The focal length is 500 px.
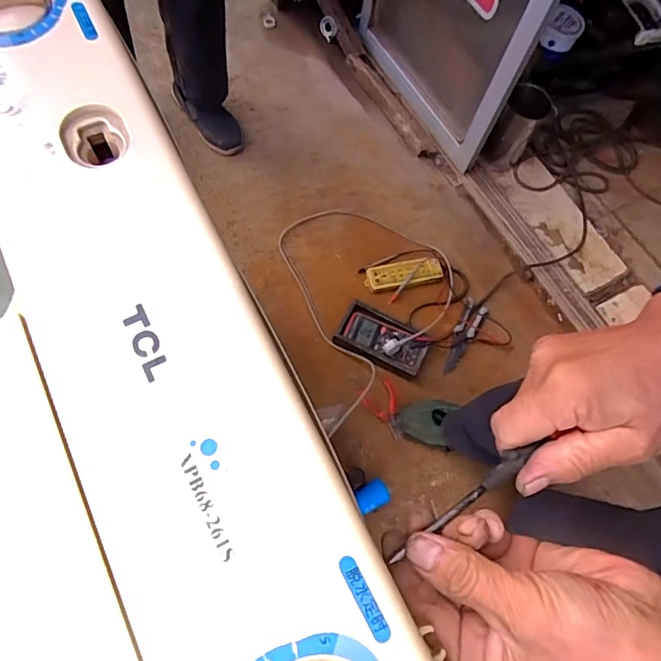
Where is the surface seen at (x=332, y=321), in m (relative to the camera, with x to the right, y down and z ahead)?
(0.006, -0.023, 1.295)

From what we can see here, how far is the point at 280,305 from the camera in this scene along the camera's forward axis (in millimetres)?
1305

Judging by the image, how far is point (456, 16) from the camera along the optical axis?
1532 millimetres

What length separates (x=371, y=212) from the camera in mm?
1485

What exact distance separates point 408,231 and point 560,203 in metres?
0.614

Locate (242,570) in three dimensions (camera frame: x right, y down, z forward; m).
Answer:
(-0.036, 0.099, 0.206)

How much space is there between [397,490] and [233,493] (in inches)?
38.20

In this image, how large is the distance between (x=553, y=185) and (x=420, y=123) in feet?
1.665

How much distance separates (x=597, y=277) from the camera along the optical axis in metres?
1.519

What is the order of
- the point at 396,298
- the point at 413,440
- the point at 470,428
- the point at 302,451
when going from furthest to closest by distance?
the point at 396,298 > the point at 413,440 > the point at 470,428 > the point at 302,451

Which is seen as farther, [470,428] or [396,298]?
[396,298]

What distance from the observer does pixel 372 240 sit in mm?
1428

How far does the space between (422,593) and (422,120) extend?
178.6 centimetres

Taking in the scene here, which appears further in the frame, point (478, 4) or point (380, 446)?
point (478, 4)

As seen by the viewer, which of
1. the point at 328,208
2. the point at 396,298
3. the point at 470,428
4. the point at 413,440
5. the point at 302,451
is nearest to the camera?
the point at 302,451

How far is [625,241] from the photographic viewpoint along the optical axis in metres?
1.624

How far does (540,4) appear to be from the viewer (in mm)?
1135

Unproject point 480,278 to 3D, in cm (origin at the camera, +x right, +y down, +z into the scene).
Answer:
(41.1, -14.1, 136.6)

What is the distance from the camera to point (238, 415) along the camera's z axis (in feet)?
0.740

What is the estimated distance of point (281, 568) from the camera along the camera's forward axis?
208 millimetres

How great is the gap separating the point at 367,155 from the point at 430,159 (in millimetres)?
241

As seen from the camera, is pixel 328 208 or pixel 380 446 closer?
pixel 380 446

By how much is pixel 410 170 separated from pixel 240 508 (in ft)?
5.117
